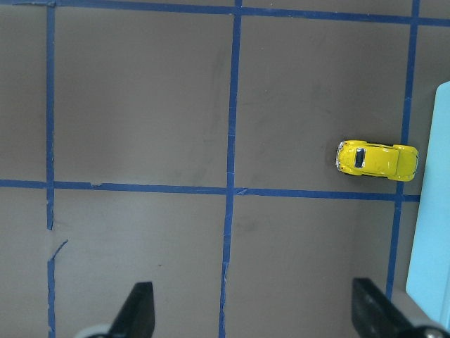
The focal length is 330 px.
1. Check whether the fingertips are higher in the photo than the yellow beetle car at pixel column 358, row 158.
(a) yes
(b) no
(b) no
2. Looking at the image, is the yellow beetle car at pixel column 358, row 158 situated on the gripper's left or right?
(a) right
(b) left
(a) right
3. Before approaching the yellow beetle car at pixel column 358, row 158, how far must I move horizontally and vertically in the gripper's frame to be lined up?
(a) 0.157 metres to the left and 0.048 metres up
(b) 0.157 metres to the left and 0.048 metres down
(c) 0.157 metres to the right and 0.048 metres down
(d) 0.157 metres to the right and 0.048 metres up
(d) 0.157 metres to the right and 0.048 metres up
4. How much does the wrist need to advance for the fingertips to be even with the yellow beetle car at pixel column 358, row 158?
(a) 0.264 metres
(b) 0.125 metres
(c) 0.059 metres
(a) 0.264 metres
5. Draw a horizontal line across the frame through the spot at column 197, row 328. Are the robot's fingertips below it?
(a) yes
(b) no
(b) no
